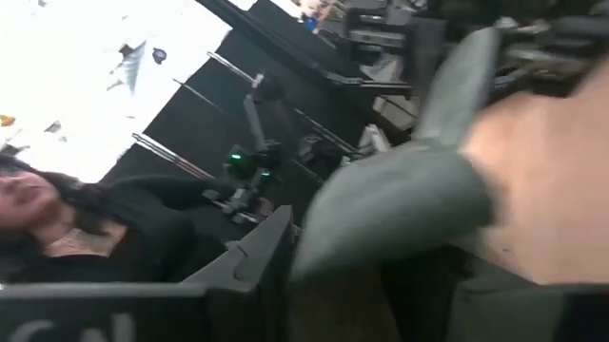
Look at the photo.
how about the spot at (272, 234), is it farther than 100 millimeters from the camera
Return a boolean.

False

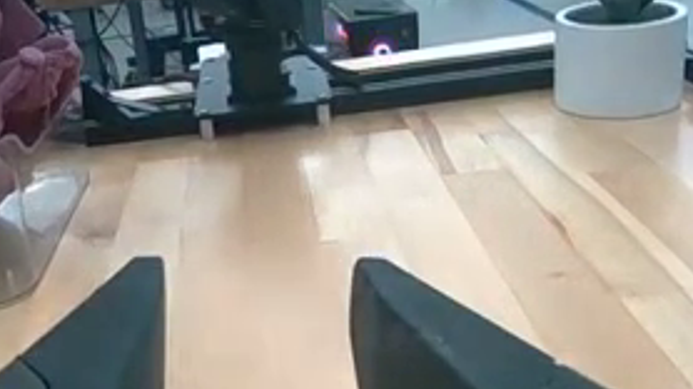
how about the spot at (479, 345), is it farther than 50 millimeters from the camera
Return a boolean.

True

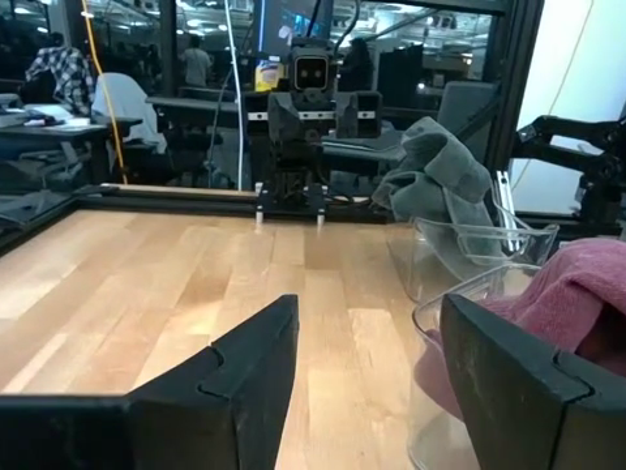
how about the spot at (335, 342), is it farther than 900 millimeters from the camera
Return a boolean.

False

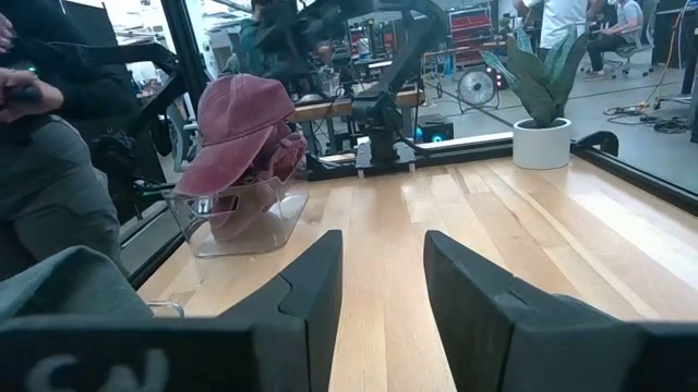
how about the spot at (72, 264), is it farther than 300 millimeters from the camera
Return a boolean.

False

